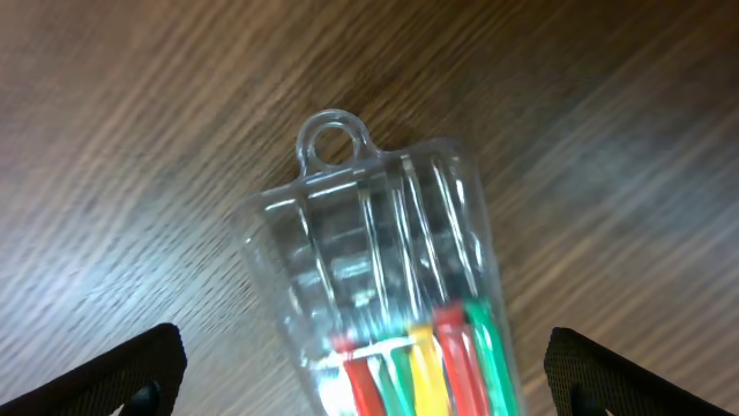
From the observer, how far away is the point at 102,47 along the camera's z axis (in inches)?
4.17

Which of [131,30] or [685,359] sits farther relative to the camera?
[685,359]

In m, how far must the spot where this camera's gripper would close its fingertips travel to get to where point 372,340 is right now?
0.039

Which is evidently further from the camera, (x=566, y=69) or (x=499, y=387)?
(x=499, y=387)

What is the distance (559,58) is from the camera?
0.361 feet

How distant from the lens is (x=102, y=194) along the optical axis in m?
0.119

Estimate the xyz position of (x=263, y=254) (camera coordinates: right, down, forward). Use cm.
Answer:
(-3.4, 1.6, 12.6)

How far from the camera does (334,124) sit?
114mm

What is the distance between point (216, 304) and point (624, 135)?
14.6cm

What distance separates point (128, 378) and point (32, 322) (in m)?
0.092

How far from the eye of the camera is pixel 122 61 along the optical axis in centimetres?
10.7

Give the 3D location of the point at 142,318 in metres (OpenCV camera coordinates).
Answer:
(-0.080, 0.040, 0.132)

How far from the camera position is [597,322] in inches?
5.43

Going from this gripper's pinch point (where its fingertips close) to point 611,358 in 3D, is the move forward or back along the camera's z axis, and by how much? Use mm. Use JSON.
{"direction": "back", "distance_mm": 21}

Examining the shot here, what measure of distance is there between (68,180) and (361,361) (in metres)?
0.113

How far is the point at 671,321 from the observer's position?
5.45 inches

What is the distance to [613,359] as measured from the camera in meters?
0.073

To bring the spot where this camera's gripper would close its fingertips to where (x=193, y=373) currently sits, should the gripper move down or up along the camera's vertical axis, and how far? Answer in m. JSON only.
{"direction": "down", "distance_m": 0.028}

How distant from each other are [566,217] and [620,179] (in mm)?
21

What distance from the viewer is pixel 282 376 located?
5.55 inches

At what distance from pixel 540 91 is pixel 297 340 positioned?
0.382 ft

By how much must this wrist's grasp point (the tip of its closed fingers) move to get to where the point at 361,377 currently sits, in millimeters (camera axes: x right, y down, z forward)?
(-1, 26, 39)

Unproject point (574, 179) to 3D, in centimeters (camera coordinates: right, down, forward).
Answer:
(6.8, -0.9, 12.1)

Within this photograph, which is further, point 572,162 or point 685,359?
point 685,359

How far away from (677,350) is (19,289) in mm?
241
